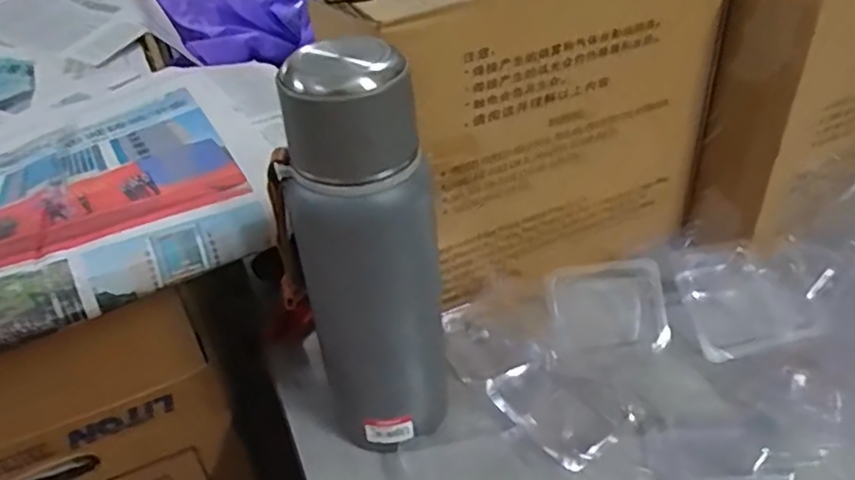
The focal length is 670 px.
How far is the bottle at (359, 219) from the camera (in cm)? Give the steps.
Endpoints: (325, 41), (407, 441)
Real span ≈ 24.2 cm
Span in pixels = √((407 - 325)² + (441 - 41)²) = 408 px
Distance from the camera = focal length · real span / span in pixels = 670 · 24.2 / 408 = 39.7 cm
